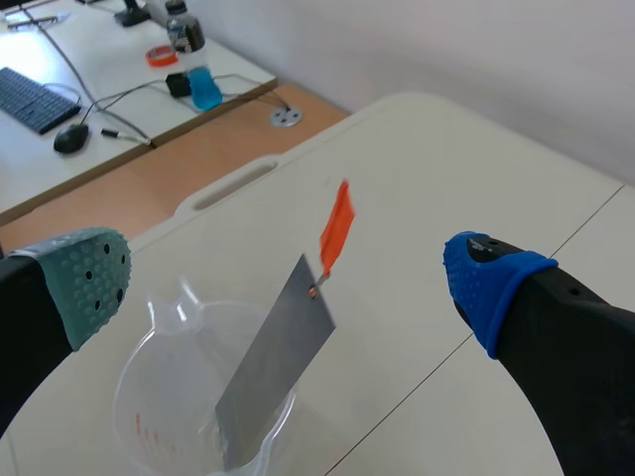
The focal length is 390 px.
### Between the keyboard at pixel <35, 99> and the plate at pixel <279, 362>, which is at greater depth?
Looks like the keyboard.

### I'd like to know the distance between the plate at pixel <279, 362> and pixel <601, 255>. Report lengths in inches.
Estimated: 12 inches.

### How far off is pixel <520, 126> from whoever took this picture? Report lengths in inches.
It's 23 inches away.

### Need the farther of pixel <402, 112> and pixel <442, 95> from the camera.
Probably pixel <442, 95>.

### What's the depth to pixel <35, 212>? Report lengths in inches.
29 inches from the camera.

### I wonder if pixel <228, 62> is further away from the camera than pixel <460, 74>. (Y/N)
Y

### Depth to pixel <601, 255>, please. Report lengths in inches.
Approximately 13 inches.

